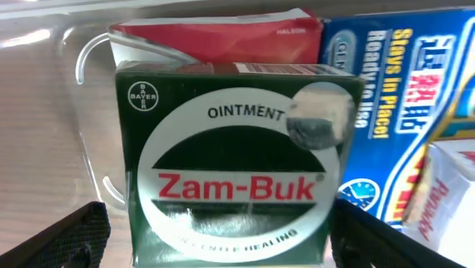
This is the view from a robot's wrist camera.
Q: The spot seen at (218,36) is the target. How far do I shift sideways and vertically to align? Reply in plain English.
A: The lateral and vertical move bringing the gripper in line with the spot seen at (218,36) is 0.3 centimeters to the right and 5.7 centimeters up.
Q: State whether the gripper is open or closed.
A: The gripper is open, with its two fingers spread apart.
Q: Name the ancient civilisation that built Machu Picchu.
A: Machu Picchu was built by the Inca civilisation.
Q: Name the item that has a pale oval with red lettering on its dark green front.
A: a box of Zam-Buk ointment
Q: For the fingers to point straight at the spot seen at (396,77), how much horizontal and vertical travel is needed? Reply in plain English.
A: For a straight-on approach to the spot seen at (396,77), shift the end effector 7.0 centimeters to the right and 4.2 centimeters up.
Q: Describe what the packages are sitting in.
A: a clear plastic container
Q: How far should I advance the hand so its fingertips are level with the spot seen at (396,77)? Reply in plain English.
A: Moving straight along its axis, the tool tip reaches the level of the spot seen at (396,77) after 2.6 centimeters.
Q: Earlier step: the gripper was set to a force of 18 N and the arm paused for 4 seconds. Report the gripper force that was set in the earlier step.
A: The gripper force was set to 18 N.
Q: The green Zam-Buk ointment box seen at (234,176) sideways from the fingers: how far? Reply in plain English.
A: The lateral shift required before the jaws line up with the green Zam-Buk ointment box seen at (234,176) is 0.7 centimeters to the right.
